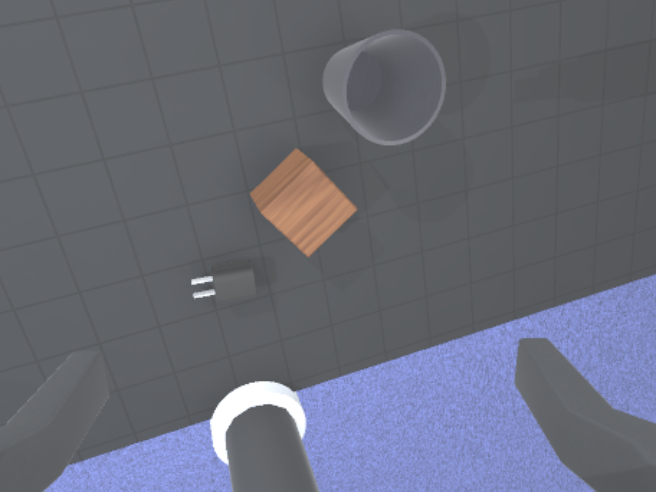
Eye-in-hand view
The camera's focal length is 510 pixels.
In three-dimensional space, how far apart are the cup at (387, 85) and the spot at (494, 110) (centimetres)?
11.4 cm
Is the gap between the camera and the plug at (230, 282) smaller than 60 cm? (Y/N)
Y
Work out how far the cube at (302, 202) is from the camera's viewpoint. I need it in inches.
15.0 in
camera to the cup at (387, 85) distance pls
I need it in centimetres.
41.0 cm
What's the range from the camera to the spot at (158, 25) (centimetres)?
35.7 cm
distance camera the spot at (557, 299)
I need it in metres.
0.570 m
